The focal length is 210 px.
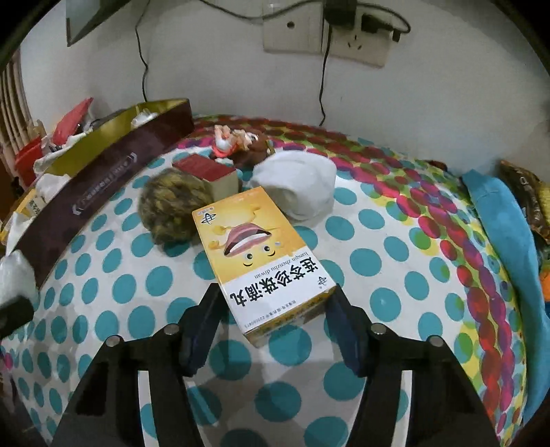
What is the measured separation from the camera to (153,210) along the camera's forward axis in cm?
12.0

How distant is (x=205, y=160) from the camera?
0.174 metres

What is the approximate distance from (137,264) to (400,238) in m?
0.217

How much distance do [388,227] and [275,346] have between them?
133 mm

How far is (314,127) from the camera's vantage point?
0.944 feet

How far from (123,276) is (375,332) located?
6.71 inches

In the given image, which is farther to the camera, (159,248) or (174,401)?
(159,248)

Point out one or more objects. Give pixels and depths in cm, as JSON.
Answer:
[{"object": "yellow box", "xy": [261, 254], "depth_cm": 10.9}]

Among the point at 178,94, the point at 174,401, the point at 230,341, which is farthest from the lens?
the point at 178,94

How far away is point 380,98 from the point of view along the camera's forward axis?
220 millimetres

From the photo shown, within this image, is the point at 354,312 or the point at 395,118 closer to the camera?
the point at 354,312

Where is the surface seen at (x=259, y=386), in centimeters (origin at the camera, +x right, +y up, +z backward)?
(-0.8, -8.3, -9.3)

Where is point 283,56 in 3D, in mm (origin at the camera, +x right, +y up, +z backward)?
(13, 253, -224)

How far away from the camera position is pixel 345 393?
0.288 ft

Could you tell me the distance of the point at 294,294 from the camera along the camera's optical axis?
96 millimetres

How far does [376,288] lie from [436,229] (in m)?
0.104

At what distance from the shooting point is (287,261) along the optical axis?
0.106 meters

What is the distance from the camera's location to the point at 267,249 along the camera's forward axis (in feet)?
0.362
